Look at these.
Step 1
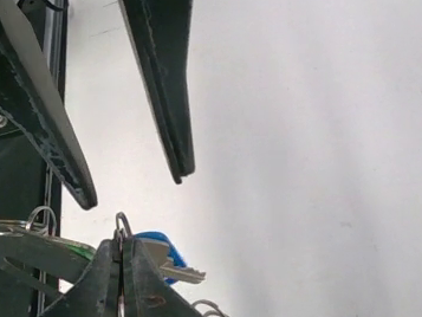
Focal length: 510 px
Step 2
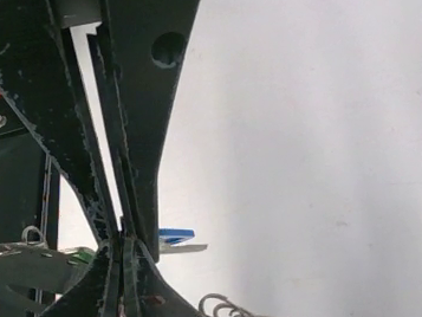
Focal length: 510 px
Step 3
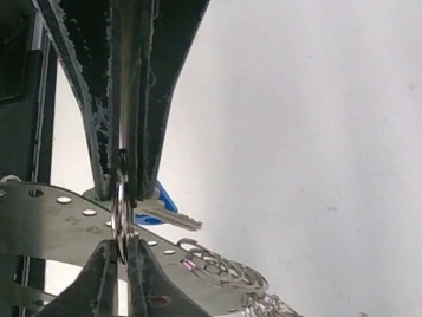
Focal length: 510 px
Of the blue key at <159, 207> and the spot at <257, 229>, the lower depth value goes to the blue key at <159, 207>.
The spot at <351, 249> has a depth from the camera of 373 millimeters.
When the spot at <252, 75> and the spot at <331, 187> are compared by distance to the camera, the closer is the spot at <331, 187>.
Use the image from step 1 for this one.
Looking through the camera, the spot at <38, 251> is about 163 millimeters away.
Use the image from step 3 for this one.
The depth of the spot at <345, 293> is 358 millimeters.
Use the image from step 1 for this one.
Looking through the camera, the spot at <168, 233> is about 405 millimeters away.
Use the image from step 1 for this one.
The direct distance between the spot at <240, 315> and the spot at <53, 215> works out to 190 millimeters.
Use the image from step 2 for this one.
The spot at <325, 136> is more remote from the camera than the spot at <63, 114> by 303 millimeters.
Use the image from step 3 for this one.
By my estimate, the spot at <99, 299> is 94 millimeters from the camera.
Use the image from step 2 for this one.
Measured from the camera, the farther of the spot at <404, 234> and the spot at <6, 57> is the spot at <404, 234>.
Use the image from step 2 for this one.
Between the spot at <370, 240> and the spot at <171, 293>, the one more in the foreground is the spot at <171, 293>.
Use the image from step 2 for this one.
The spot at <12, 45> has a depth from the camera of 94 millimeters.
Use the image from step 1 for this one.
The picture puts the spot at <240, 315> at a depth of 358 millimeters.
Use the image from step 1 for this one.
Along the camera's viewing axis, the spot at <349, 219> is 375 millimeters out.
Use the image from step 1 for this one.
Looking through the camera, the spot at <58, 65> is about 538 millimeters away.
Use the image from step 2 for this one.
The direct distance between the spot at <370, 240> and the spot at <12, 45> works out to 317 millimeters.
